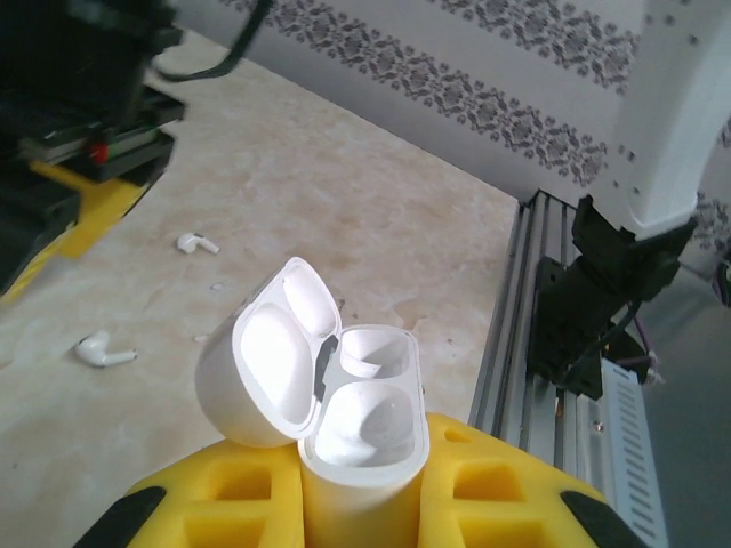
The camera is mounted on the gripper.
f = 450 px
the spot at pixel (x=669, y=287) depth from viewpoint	0.623 meters
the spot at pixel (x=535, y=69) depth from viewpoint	0.637 meters
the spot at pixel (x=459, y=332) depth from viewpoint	0.405 meters
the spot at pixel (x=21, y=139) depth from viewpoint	0.141 meters
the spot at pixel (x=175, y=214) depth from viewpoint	0.390 meters
